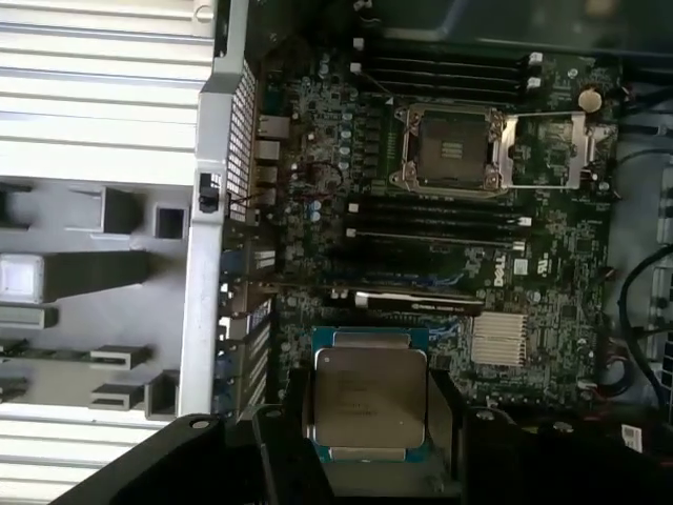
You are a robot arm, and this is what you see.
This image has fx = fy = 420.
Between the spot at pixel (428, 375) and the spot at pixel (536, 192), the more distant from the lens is the spot at pixel (536, 192).
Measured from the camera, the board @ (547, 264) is 36.0 centimeters away.
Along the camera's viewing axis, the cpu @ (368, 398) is 15.8 centimeters out.
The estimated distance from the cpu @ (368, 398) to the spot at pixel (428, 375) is 2.4 centimeters.
